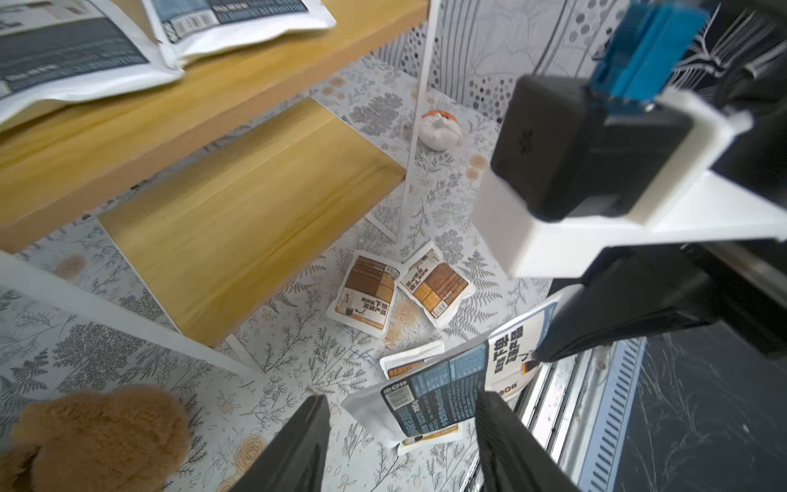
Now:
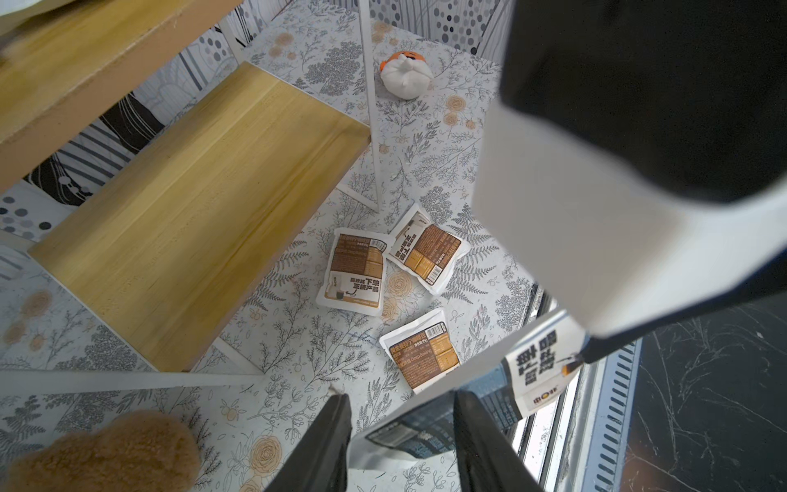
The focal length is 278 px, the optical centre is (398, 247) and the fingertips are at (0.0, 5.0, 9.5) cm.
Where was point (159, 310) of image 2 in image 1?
[199, 288]
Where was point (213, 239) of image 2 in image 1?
[257, 237]
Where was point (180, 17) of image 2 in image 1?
[306, 71]
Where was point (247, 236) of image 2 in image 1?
[287, 239]
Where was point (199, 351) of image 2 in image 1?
[226, 332]
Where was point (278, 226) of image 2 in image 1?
[314, 236]
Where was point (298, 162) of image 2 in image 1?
[340, 186]
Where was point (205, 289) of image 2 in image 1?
[243, 278]
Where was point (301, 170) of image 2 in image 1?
[341, 193]
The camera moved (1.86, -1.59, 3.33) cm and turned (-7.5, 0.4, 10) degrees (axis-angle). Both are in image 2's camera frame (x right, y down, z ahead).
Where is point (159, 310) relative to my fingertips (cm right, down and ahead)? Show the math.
Match in image 1: (199, 288)
Lens distortion: small
With the camera's turn undone = (199, 288) rotated by (7.5, -0.4, -10) degrees = (207, 285)
Disparity in x = 207 − 159 = 48 px
Pixels from centre = 207 − 398 = -191 px
Depth = (focal length × move right − pixels from centre × move ahead) ÷ disparity = (278 × 1.86 − (-191) × 3.33) ÷ 48 = (517.08 − (-636.03)) ÷ 48 = 1153.11 ÷ 48 = 24.0 cm
Right of the camera ≈ -20.7 cm
Down from the camera ≈ 5.1 cm
From the fingertips = (right, down, depth) − fingertips = (-20.7, 5.1, 24.0) − (0.0, 5.0, 9.5) = (-20.7, 0.1, 14.5) cm
Between the fingers? no
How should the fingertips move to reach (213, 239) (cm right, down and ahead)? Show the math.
Match in image 1: (257, 237)
Lens distortion: small
With the camera's turn undone = (257, 237) rotated by (7.5, -0.4, -10) degrees = (251, 226)
Disparity in x = 251 − 213 = 38 px
Pixels from centre = 251 − 398 = -147 px
Depth = (focal length × move right − pixels from centre × move ahead) ÷ disparity = (278 × 1.86 − (-147) × 3.33) ÷ 38 = (517.08 − (-489.51)) ÷ 38 = 1006.59 ÷ 38 = 26.5 cm
Right of the camera = (x − centre x) × depth ÷ focal length = (213 − 398) × 26.5 ÷ 278 = -17.6 cm
Down from the camera = (y − centre y) × depth ÷ focal length = (239 − 247) × 26.5 ÷ 278 = -0.8 cm
From the fingertips = (right, down, depth) − fingertips = (-17.6, -0.8, 26.5) − (0.0, 5.0, 9.5) = (-17.6, -5.8, 17.0) cm
Between the fingers? no
